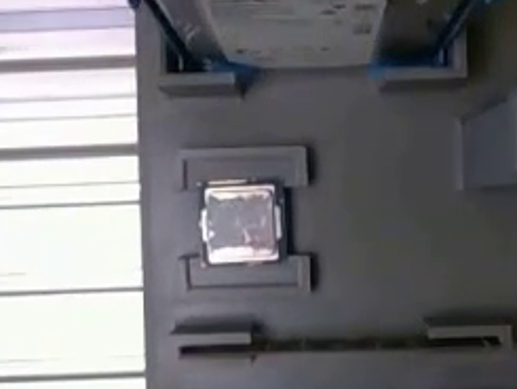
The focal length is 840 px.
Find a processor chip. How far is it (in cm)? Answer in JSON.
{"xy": [243, 212], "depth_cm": 35.7}
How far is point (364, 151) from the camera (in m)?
0.37
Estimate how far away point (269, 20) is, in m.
0.28
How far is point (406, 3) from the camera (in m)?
0.27
